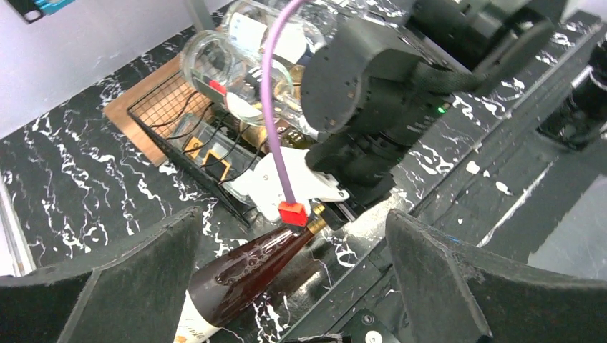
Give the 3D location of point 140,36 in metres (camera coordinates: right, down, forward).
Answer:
(-0.378, -0.331, 0.736)

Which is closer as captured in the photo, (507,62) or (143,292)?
(143,292)

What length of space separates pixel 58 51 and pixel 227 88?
508 millimetres

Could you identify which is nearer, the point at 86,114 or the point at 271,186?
the point at 271,186

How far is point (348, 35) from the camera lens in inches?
7.03

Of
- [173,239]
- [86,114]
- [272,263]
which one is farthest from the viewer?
[86,114]

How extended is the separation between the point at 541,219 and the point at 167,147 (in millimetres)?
553

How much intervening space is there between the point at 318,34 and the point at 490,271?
441 millimetres

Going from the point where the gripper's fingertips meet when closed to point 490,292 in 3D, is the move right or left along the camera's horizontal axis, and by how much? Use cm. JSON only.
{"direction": "right", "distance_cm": 4.6}

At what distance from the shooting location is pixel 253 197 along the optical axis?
0.244 m

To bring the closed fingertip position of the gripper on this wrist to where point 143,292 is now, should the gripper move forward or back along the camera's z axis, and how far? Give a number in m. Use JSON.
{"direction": "back", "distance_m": 0.057}

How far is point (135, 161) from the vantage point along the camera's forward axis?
584 millimetres

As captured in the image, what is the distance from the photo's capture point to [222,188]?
45.7cm

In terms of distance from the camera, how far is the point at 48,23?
0.606 meters

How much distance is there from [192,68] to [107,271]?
39.9 centimetres

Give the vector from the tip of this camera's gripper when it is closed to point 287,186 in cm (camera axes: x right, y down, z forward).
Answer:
(-0.5, -0.9, 6.3)

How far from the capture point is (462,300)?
0.262 feet

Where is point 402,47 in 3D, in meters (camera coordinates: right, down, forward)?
(0.062, -0.075, 0.182)

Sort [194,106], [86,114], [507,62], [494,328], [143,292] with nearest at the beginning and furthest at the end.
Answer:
[494,328], [143,292], [507,62], [194,106], [86,114]

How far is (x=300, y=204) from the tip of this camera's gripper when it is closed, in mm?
67

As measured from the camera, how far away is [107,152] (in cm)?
60.4

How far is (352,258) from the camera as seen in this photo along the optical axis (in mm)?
444

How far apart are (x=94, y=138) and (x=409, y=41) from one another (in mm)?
647

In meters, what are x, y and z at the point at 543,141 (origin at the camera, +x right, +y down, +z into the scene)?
(0.403, -0.055, 0.502)

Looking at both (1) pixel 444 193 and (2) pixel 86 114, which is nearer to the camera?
(1) pixel 444 193

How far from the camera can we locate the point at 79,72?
693 mm

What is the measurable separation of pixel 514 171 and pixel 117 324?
0.561m
